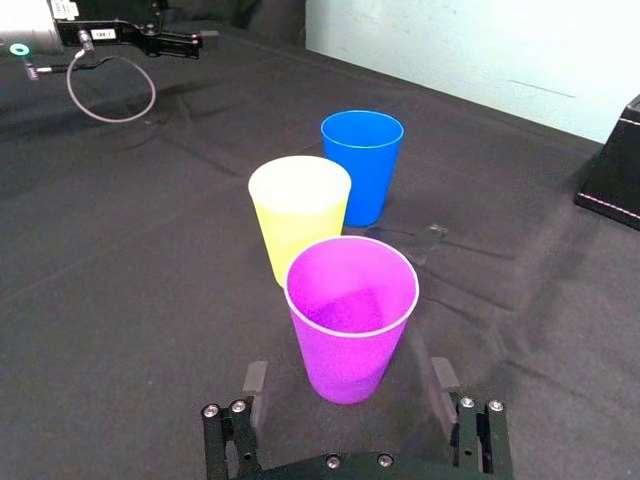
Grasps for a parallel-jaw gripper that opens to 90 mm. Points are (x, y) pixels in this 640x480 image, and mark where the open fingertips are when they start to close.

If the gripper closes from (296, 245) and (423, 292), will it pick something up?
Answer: No

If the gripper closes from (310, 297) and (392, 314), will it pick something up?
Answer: No

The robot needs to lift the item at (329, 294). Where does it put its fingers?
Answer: [[268, 309], [430, 325]]

